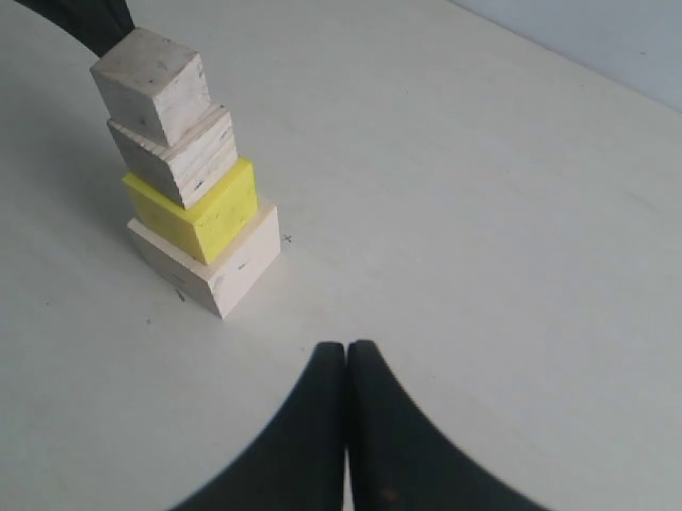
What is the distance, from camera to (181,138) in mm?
301

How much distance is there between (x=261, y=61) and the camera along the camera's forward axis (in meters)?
0.600

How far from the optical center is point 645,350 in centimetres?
45.5

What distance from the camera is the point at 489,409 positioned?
423 millimetres

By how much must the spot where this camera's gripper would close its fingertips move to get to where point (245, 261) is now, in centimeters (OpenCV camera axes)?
(-7.7, -1.3, 30.2)

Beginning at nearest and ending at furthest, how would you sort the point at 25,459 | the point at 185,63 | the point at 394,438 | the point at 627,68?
the point at 394,438
the point at 185,63
the point at 25,459
the point at 627,68

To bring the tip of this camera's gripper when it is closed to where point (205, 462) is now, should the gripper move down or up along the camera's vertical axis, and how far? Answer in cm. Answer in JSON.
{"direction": "down", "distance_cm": 13.6}

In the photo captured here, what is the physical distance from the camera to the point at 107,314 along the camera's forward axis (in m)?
0.447

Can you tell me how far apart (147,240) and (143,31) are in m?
0.161

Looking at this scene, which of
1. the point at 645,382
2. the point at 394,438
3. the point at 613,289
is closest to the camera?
the point at 394,438

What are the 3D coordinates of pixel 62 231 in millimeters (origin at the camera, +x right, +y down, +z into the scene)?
(-252, -3, 482)

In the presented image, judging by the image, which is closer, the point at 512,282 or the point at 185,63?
the point at 185,63

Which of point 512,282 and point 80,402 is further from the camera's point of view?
point 512,282

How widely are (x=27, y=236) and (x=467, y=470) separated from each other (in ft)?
1.661

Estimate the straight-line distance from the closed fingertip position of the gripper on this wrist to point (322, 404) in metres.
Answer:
0.033

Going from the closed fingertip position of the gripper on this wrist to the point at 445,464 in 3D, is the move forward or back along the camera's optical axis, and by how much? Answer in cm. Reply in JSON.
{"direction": "back", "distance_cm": 5.0}

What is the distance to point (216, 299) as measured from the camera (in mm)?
413

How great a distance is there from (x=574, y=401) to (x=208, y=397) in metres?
0.295

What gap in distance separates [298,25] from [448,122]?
220 mm

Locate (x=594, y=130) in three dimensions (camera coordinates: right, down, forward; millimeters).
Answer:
(278, -115, 577)

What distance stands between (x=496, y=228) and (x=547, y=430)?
185 mm

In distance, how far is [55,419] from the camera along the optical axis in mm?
405

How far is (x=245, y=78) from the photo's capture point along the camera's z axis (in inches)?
23.06

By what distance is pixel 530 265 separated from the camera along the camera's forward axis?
49.0 cm

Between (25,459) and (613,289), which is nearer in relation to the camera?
(25,459)

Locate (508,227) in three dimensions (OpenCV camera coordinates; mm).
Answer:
(164, -8, 510)

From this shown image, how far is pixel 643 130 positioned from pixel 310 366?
604 millimetres
